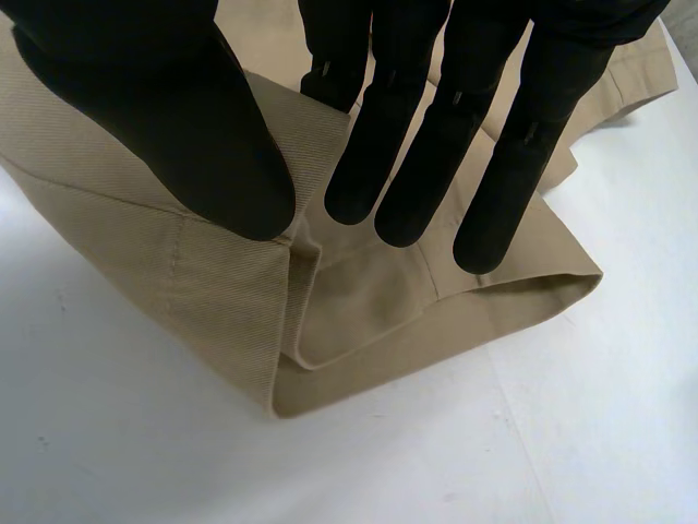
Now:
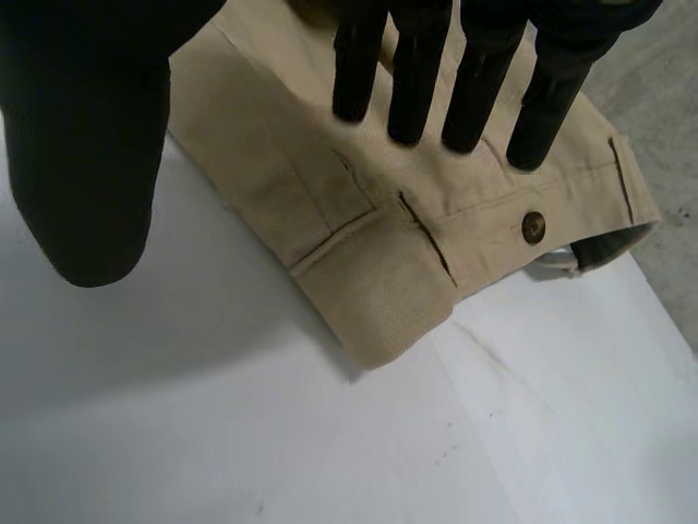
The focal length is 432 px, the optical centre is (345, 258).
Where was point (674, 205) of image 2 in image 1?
out of view
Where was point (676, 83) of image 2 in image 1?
out of view
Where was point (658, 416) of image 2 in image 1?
out of view
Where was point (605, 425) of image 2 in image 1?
[642, 349]
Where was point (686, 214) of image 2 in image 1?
out of view
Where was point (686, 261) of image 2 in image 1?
out of view
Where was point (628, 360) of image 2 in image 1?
out of view
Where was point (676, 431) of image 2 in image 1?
out of view
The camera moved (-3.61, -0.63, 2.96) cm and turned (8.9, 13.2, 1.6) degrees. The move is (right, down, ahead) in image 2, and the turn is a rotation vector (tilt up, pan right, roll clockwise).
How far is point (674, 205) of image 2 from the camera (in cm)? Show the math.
Match in image 1: out of view, so can't triangulate
Depth by eye ≈ 56.8 cm
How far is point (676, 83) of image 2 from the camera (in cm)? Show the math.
Match in image 1: out of view, so can't triangulate
Depth by eye ≈ 55.0 cm
